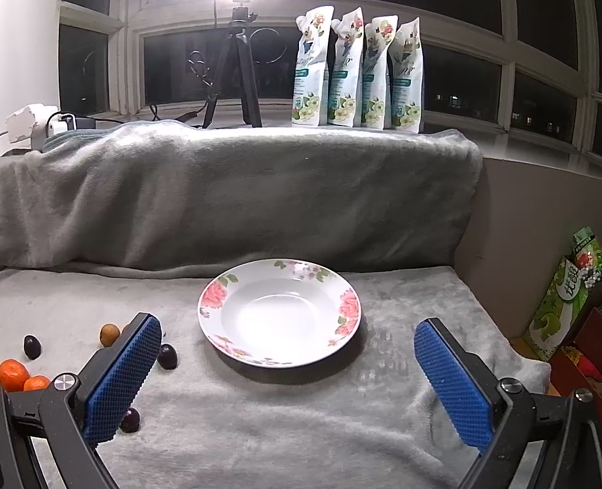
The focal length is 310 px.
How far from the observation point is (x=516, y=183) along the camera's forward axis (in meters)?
0.415

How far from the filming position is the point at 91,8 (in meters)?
0.603

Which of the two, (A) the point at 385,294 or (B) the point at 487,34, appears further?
(B) the point at 487,34

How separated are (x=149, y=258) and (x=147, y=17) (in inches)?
38.60

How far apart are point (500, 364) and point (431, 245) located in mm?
215

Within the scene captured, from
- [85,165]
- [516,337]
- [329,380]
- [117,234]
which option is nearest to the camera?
[329,380]

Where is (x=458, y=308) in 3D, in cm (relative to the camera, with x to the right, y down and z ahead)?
(20.8, 8.6, 36.0)

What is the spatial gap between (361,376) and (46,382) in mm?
317

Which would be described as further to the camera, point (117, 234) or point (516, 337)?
point (516, 337)

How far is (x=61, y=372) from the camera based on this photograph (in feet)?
0.773

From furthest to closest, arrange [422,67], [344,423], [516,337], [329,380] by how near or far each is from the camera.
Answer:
1. [516,337]
2. [422,67]
3. [329,380]
4. [344,423]

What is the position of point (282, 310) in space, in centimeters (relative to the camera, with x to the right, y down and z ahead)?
(-2.2, 7.8, 35.7)

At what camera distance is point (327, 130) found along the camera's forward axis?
38.8 cm

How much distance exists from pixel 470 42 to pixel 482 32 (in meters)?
0.093

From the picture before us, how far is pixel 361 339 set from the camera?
0.326 m

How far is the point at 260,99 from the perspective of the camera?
1058 millimetres

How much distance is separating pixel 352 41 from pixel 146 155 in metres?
0.400

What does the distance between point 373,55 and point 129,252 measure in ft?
1.755

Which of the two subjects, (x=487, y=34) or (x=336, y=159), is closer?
(x=336, y=159)

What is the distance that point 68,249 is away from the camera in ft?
1.218

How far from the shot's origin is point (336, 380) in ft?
0.899

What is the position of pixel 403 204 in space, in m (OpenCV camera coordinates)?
(0.142, -0.054, 0.404)

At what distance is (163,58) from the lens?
0.926 metres
